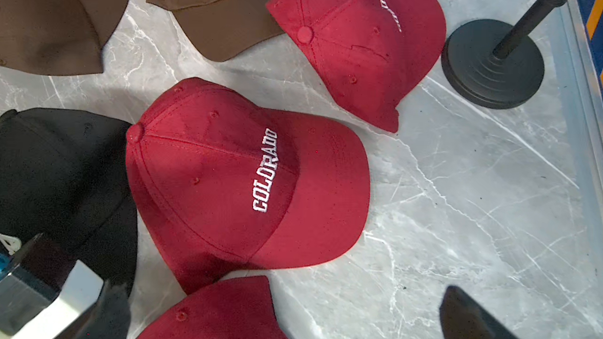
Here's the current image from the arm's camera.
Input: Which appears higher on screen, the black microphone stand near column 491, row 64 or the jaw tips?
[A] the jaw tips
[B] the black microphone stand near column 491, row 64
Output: B
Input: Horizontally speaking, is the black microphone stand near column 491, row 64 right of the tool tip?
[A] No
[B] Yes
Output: B
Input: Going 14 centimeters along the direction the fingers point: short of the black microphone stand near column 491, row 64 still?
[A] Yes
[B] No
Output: A
